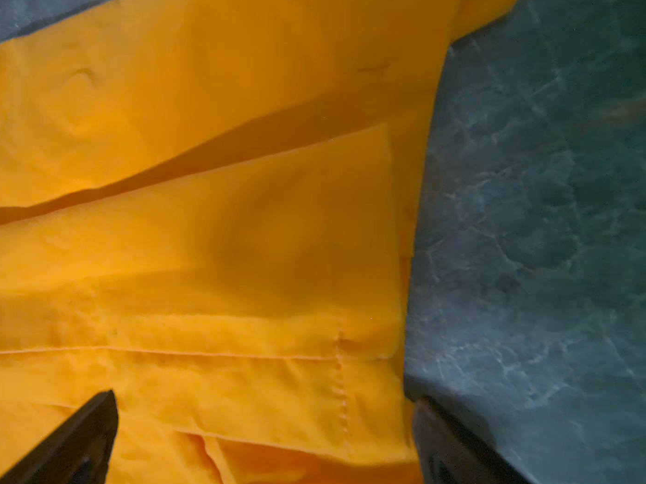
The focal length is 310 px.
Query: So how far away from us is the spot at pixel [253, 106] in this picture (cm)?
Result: approximately 13.3 cm
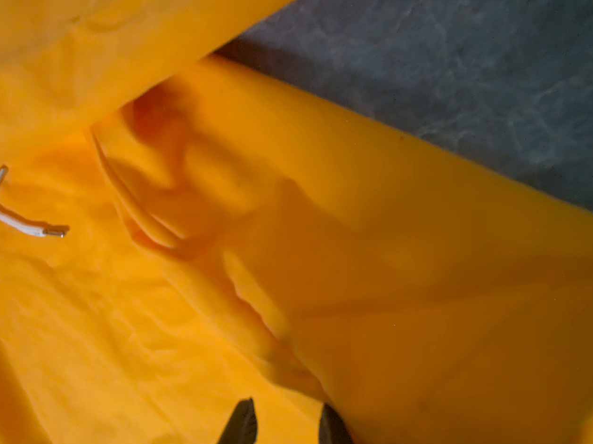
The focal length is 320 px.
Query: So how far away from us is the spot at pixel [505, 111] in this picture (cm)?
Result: approximately 9.1 cm
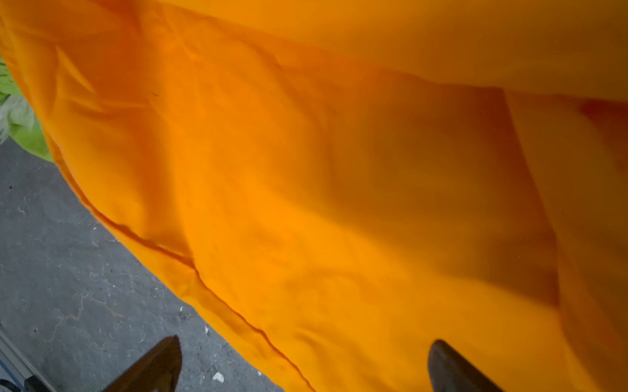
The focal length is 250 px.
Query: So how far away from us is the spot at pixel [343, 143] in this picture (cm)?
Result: approximately 13.7 cm
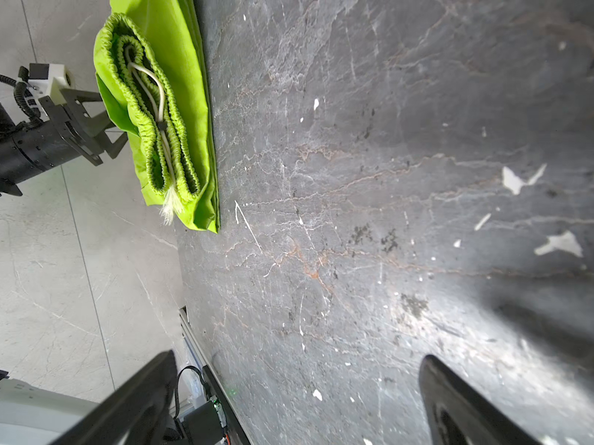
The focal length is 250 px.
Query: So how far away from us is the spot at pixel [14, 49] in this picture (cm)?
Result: approximately 43.6 cm
